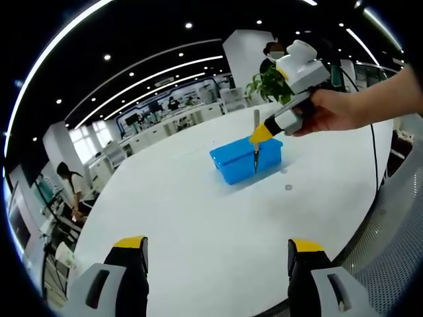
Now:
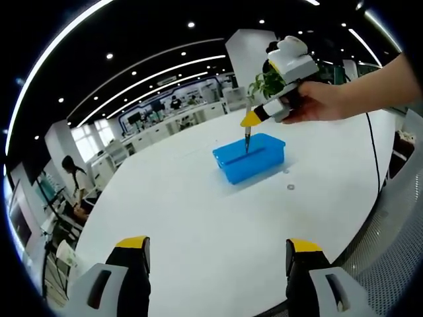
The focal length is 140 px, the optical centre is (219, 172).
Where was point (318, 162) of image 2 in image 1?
[315, 162]
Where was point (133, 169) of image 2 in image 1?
[131, 170]
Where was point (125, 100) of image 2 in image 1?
[123, 101]
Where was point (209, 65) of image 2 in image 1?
[207, 66]
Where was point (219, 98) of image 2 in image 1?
[216, 99]
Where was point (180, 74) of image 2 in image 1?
[177, 75]
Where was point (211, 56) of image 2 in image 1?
[209, 57]
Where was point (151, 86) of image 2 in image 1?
[148, 87]
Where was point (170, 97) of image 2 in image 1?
[168, 98]
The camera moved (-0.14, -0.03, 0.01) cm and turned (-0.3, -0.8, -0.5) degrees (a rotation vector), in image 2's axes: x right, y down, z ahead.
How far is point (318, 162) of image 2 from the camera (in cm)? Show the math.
Match in image 1: (315, 162)
Lens distortion: too large to triangulate
Depth by eye ~ 29.0 cm
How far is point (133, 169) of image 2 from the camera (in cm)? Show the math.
Match in image 1: (131, 170)
Lens distortion: too large to triangulate
Depth by eye ~ 65.8 cm
